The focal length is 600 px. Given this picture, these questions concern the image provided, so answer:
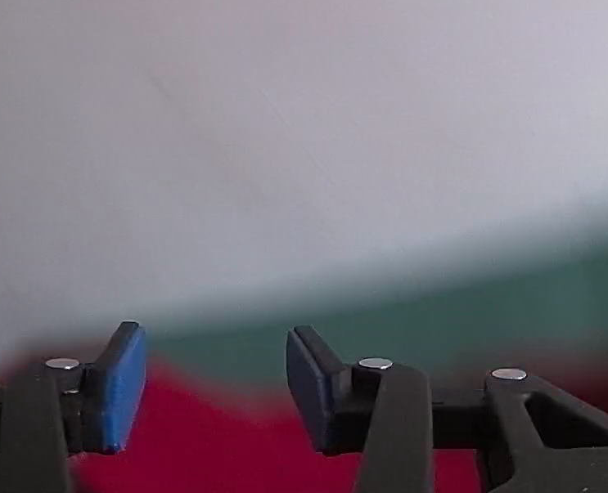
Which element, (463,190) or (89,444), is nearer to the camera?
(89,444)

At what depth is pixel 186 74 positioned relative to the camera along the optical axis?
416 millimetres

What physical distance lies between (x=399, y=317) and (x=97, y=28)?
303 millimetres

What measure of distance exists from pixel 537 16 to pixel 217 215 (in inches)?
11.19

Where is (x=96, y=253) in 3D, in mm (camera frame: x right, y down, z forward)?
(-185, 7, 529)

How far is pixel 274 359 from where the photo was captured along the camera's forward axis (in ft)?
1.49

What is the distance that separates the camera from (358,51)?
1.278 ft

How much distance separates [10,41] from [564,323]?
448 mm

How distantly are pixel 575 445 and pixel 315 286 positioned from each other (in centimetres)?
43.2

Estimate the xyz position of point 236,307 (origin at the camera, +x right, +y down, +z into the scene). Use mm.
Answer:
(-57, 53, 524)

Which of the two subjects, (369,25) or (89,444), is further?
(369,25)

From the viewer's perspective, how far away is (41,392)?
0.08m

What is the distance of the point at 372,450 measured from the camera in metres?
0.07

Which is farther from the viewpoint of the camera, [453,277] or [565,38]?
[453,277]

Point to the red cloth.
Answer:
[211,449]

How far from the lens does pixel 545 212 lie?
438mm

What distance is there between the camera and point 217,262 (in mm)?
514

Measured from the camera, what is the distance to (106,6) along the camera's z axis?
1.281ft
